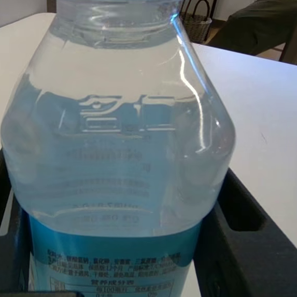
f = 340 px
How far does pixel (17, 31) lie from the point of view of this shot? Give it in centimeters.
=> About 50.3 cm
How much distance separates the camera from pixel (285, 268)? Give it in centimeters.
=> About 7.3 cm
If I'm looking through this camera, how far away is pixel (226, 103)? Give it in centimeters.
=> About 39.3 cm
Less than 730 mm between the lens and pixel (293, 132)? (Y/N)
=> Y
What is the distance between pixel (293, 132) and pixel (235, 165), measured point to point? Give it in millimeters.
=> About 93 mm
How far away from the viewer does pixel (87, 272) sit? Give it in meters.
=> About 0.079 m
